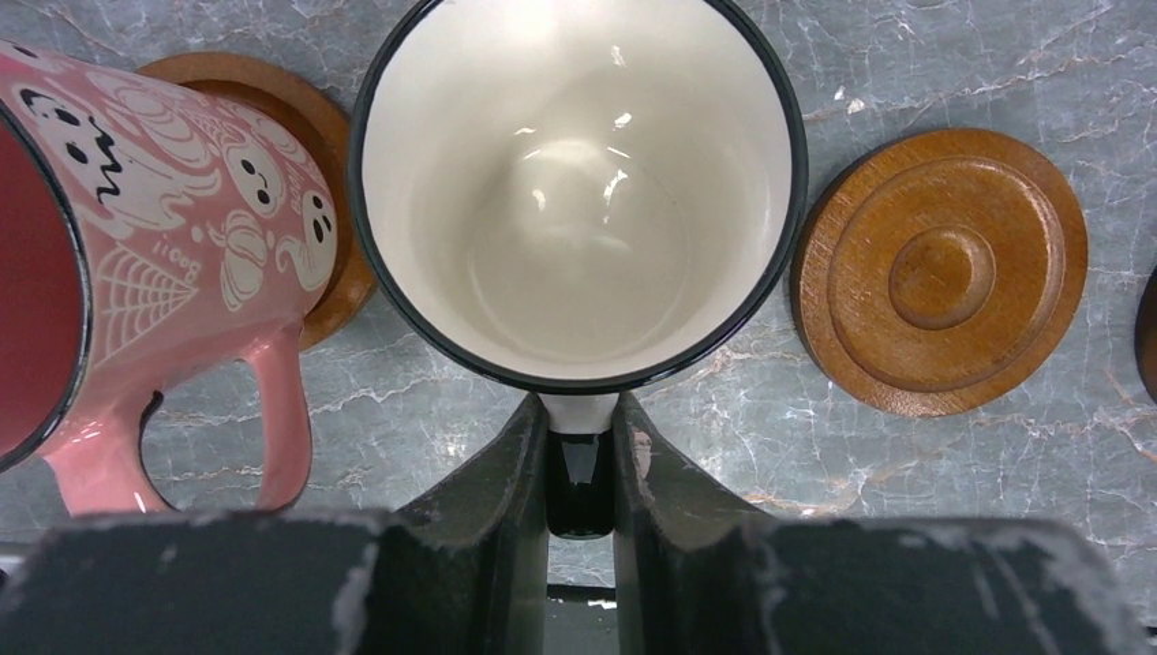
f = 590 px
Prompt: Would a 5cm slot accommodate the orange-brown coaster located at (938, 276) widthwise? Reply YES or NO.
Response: NO.

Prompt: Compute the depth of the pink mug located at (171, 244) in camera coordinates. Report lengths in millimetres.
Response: Around 120mm.

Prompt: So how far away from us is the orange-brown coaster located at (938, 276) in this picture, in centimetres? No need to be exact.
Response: Around 22cm.

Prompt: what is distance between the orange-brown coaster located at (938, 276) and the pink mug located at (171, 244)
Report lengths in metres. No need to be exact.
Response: Around 0.24m.

